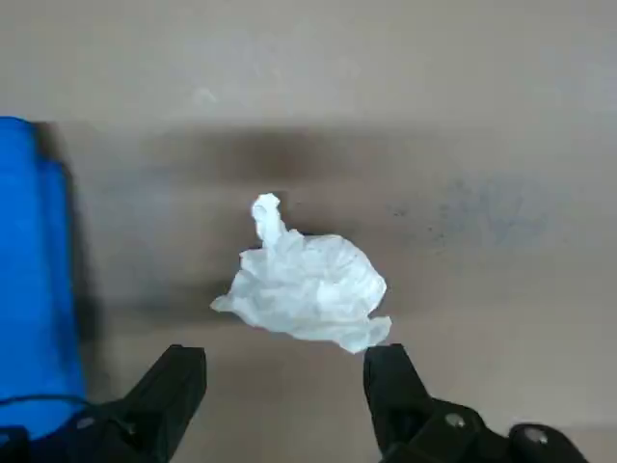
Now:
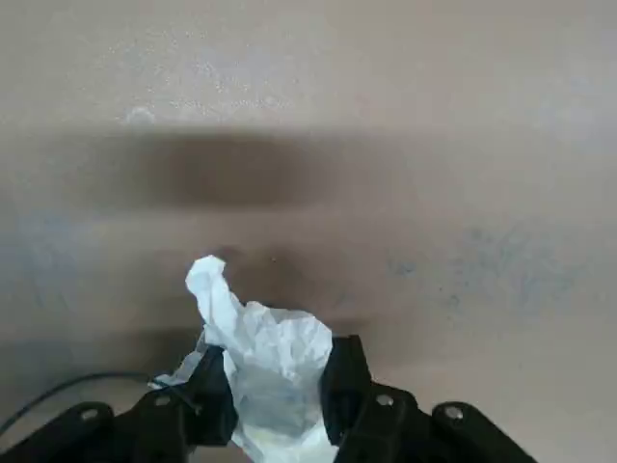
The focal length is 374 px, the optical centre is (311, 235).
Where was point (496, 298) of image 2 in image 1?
[478, 237]
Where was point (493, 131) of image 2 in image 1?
[470, 98]
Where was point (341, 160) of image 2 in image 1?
[346, 126]
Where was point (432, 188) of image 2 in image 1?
[420, 146]
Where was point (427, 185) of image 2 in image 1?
[416, 144]
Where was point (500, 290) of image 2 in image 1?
[482, 230]
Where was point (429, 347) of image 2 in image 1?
[423, 277]
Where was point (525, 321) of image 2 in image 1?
[506, 257]
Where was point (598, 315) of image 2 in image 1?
[572, 253]
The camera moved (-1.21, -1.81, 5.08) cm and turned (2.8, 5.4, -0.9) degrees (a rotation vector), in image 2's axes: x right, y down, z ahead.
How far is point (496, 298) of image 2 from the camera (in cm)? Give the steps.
In image 1: (478, 237)
Lens distortion: small
Corrected for the turn = (478, 237) rotated by (-2.8, -5.4, 0.9) degrees = (437, 257)
Parallax in x = 437 - 496 = -59 px
Pixels from centre = 437 - 311 = 126 px
Depth = (focal length * move right - pixels from centre * move ahead) / parallax = (374 * (-1.21) - 126 * 5.08) / (-59) = (-452.54 - 640.08) / (-59) = -1092.62 / (-59) = 18.5 cm
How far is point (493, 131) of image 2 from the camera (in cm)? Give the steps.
In image 1: (470, 98)
Lens distortion: small
Corrected for the turn = (470, 98) rotated by (-2.8, -5.4, 0.9) degrees = (430, 125)
Parallax in x = 430 - 493 = -63 px
Pixels from centre = 430 - 311 = 119 px
Depth = (focal length * move right - pixels from centre * move ahead) / parallax = (374 * (-1.21) - 119 * 5.08) / (-63) = (-452.54 - 604.52) / (-63) = -1057.06 / (-63) = 16.8 cm
